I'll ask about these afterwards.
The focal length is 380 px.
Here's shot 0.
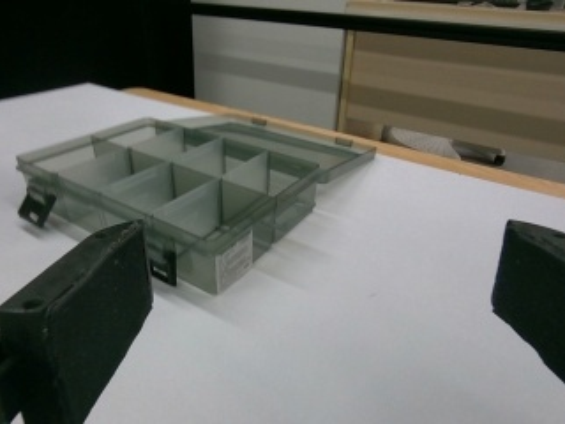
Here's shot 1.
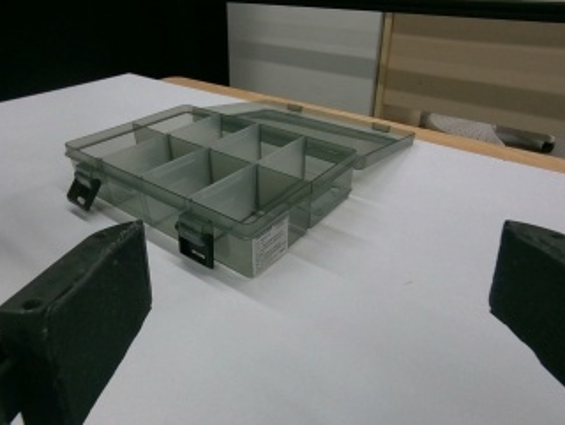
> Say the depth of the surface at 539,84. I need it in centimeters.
Approx. 112.5cm.
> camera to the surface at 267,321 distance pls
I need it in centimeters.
Approx. 20.0cm.
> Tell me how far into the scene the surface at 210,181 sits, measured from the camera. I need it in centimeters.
Approx. 29.9cm.
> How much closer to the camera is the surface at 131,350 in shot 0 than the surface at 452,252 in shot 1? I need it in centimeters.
6.1cm.
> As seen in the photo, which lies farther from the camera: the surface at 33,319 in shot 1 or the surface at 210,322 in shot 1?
The surface at 210,322 in shot 1.
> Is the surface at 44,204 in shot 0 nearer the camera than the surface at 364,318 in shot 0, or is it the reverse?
The surface at 364,318 in shot 0.
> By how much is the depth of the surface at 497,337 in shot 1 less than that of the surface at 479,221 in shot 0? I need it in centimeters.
11.6cm.
